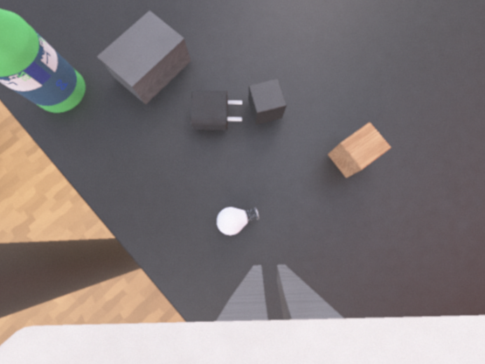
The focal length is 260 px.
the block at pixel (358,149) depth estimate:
24.3 cm
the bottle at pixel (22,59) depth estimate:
22.0 cm
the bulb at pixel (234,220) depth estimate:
24.5 cm
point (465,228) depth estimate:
26.7 cm
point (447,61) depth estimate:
30.3 cm
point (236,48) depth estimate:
30.7 cm
